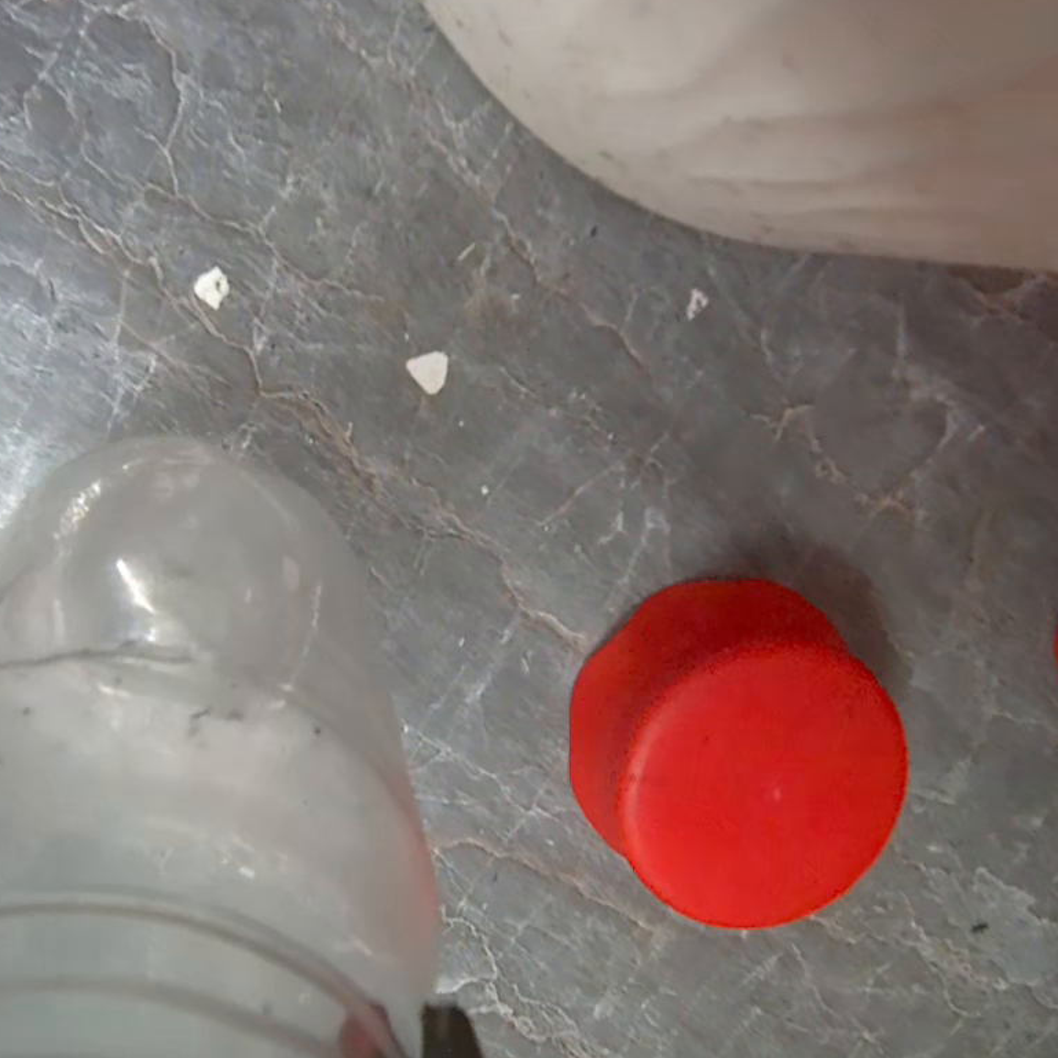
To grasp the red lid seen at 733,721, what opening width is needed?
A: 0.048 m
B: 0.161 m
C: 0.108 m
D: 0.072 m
D

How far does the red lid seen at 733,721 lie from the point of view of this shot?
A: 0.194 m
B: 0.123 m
A

